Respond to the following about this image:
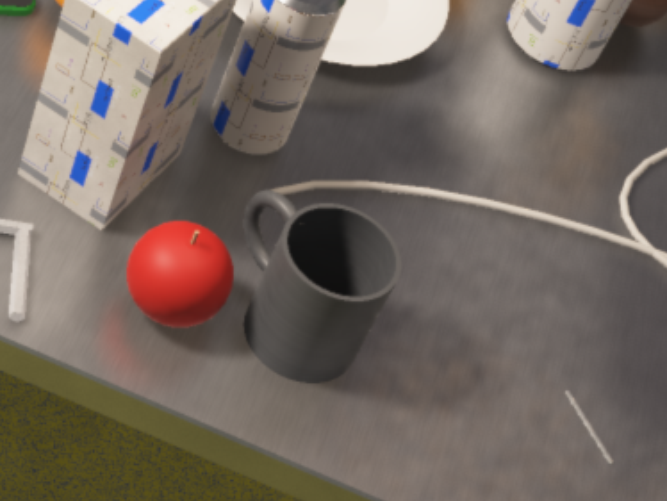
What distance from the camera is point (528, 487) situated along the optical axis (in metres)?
1.053

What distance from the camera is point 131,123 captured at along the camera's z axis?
101.0cm

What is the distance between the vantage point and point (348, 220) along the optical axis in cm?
104.3

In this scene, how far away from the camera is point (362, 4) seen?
4.206 feet

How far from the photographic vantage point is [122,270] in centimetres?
106.2

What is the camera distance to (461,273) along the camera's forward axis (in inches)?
45.18

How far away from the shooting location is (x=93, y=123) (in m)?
1.025

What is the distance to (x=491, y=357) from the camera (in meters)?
1.110

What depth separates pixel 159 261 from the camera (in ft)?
3.308
